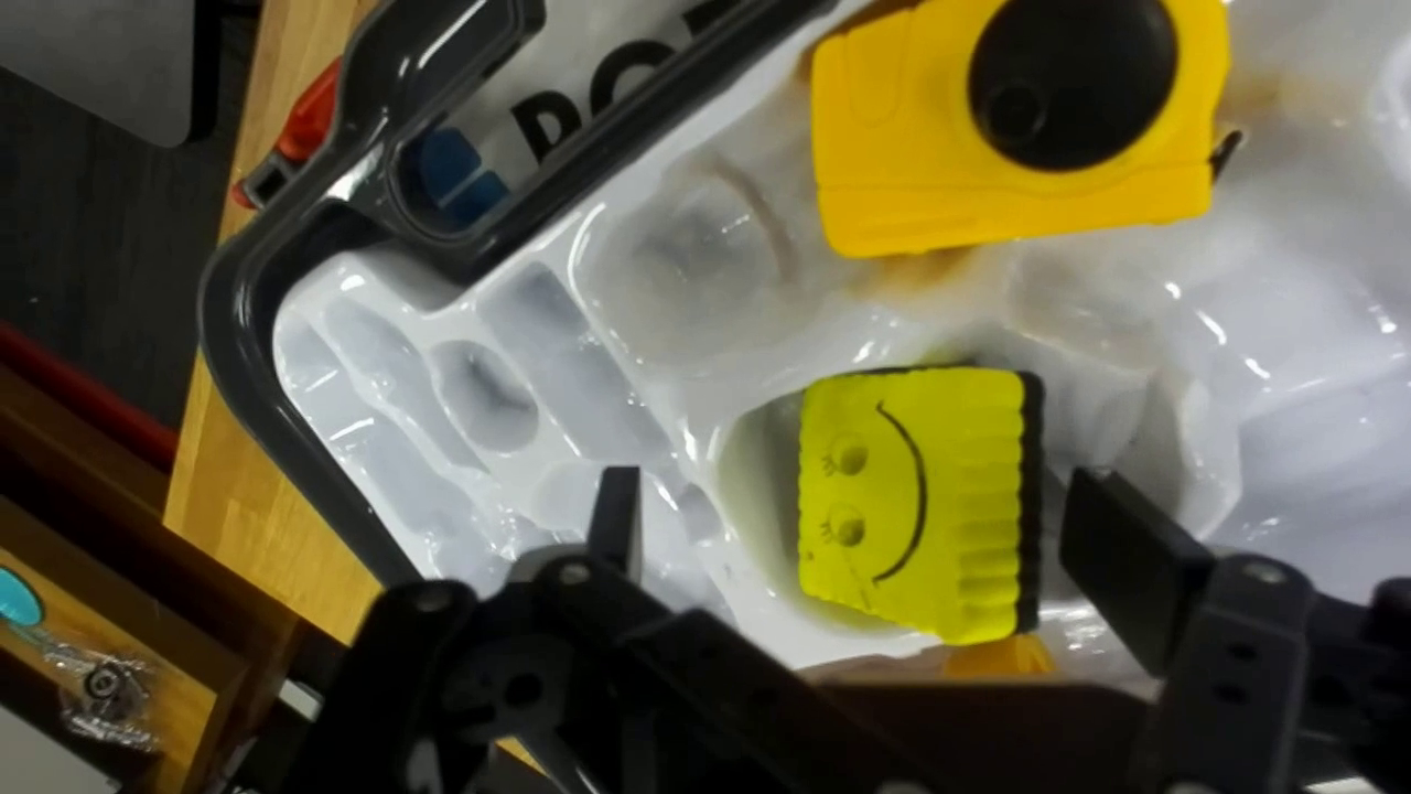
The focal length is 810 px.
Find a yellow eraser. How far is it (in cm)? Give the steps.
Location: (918, 437)
Endpoints: (916, 628), (923, 370)
Apparent size = sqrt((923 - 916)**2 + (628 - 370)**2) = 258 px
True size ~ 4.6 cm
Depth = focal length * true size / apparent size = 810 * 4.6 / 258 = 14.4 cm
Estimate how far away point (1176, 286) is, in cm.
15.4
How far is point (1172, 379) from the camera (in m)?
0.152
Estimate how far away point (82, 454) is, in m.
1.476
